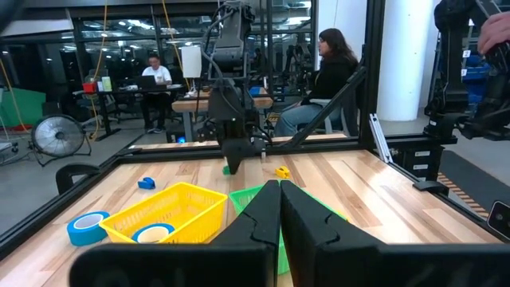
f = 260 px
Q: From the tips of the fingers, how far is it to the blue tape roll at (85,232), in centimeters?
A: 40.9 cm.
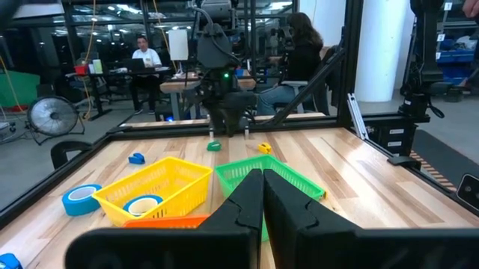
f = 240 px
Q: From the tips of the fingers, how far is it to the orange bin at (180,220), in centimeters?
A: 21.7 cm.
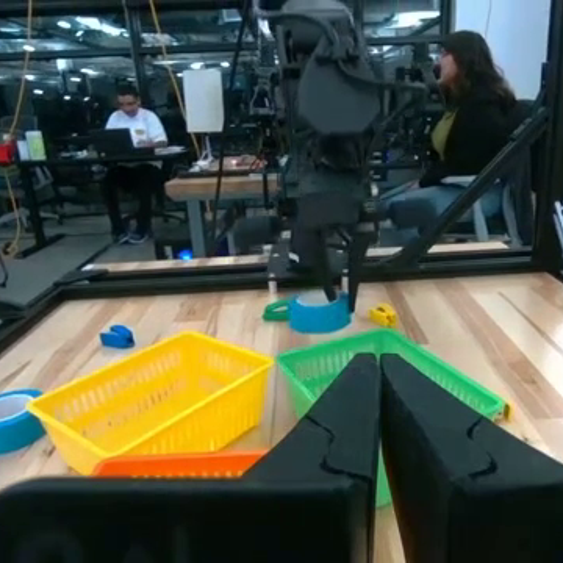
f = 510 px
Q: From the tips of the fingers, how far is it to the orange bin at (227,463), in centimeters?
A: 21.7 cm.
